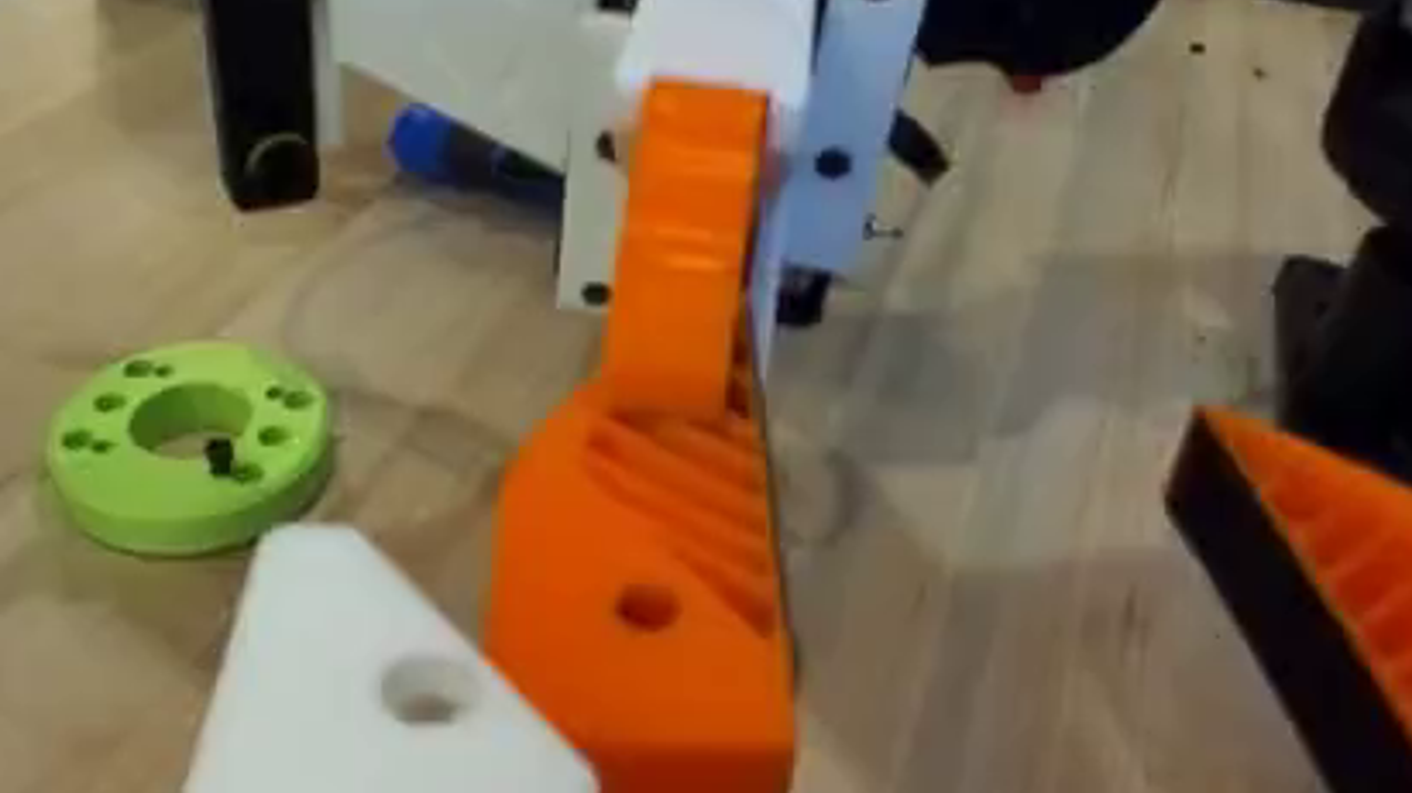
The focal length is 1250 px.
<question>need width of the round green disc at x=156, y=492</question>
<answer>0.087 meters</answer>
